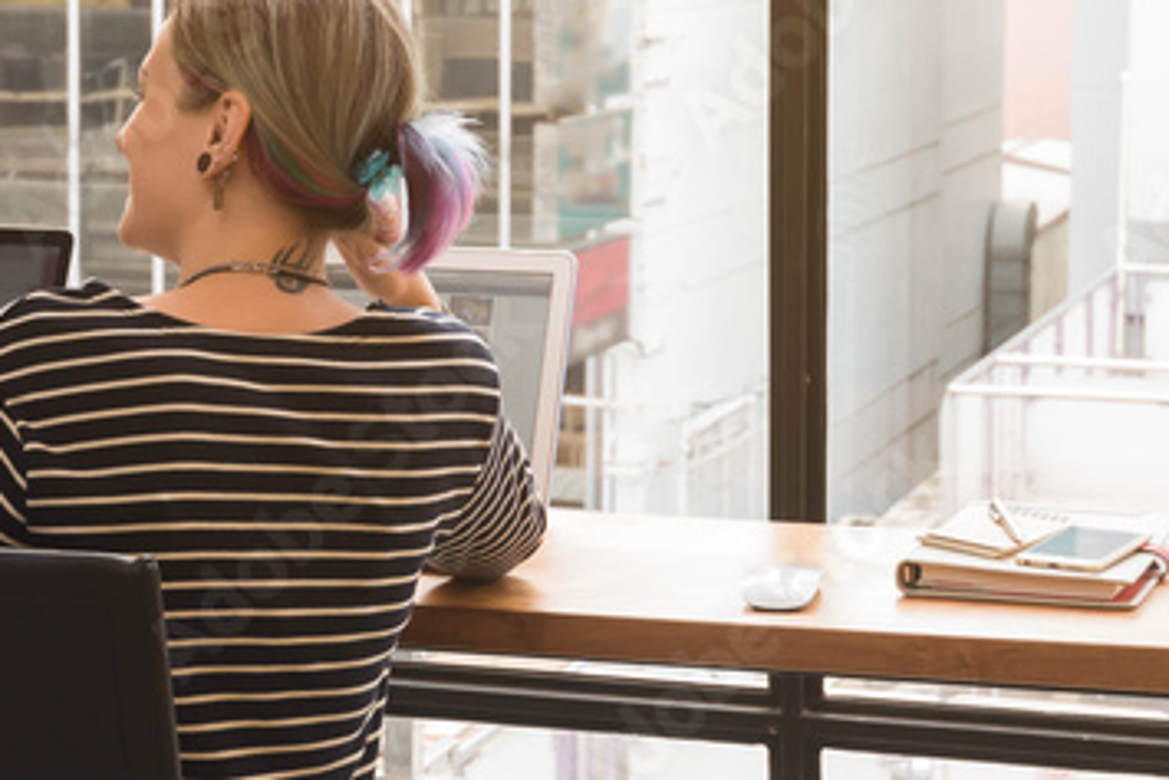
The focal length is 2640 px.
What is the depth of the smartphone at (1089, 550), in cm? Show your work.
Opposite edges: (1014, 556), (1167, 555)
True size parallel to the image plane ≈ 12.7 cm
Apparent size = sqrt((1167 - 1014)^2 + (556 - 555)^2) = 153 px
Distance from the camera = focal length * true size / apparent size = 2640 * 12.7 / 153 = 219.1 cm
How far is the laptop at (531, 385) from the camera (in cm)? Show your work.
Opposite edges: (563, 249), (546, 497)
True size parallel to the image plane ≈ 23.2 cm
Apparent size = sqrt((563 - 546)^2 + (497 - 249)^2) = 249 px
Distance from the camera = focal length * true size / apparent size = 2640 * 23.2 / 249 = 246.0 cm
